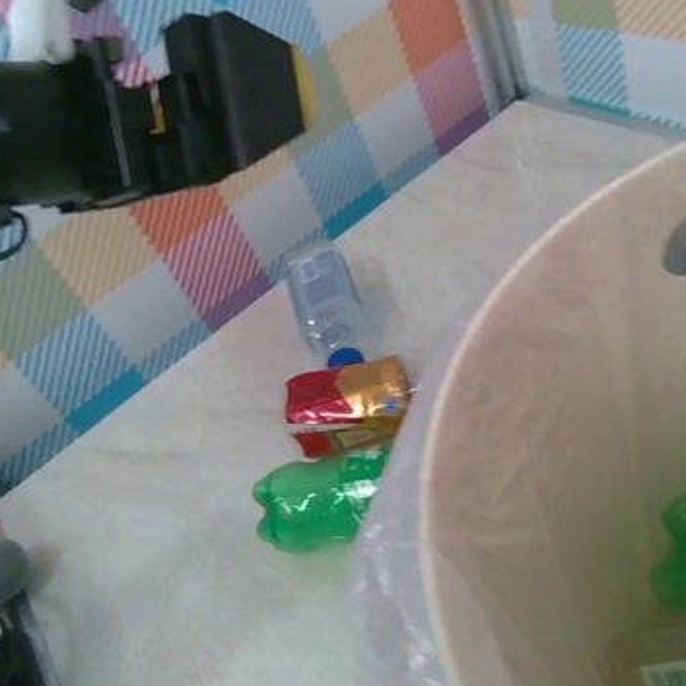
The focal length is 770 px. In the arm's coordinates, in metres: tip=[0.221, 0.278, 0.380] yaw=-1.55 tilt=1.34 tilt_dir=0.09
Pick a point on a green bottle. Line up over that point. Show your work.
Green bottle: at (319, 494)
Going straight down, the gripper lands: below the picture
Gap right in the picture ≈ -0.132 m
Gap up in the picture ≈ 0.267 m
Picture right, in the arm's axes = (cos(yaw), sin(yaw)) = (cos(-1.55), sin(-1.55)) = (0.021, -1.000)
Picture up, in the arm's axes = (-sin(yaw), cos(yaw)) = (1.000, 0.021)
Move = gap right · picture right + gap up · picture up = -0.132 · (0.021, -1.000) + 0.267 · (1.000, 0.021) = (0.264, 0.138) m
Goal = tip + move = (0.221, 0.278) + (0.264, 0.138) = (0.485, 0.416) m
Length of the move = √(0.264² + 0.138²) = 0.298 m
Already lined up (within 0.02 m)? 0.298 ≥ 0.02, so no
